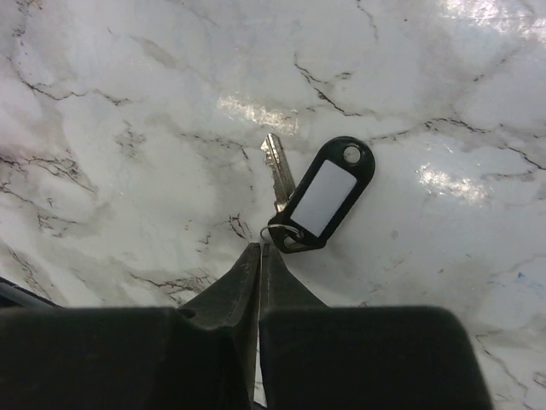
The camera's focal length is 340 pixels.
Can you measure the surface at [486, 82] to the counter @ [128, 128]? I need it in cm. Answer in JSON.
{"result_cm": 13.7}
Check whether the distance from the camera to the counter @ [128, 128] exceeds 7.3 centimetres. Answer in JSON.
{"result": true}
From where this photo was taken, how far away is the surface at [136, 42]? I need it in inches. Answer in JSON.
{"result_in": 5.0}
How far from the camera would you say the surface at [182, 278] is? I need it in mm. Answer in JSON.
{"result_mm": 179}
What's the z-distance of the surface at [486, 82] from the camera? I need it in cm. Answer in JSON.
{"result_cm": 10.3}
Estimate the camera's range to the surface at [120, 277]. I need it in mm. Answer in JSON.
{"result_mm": 193}
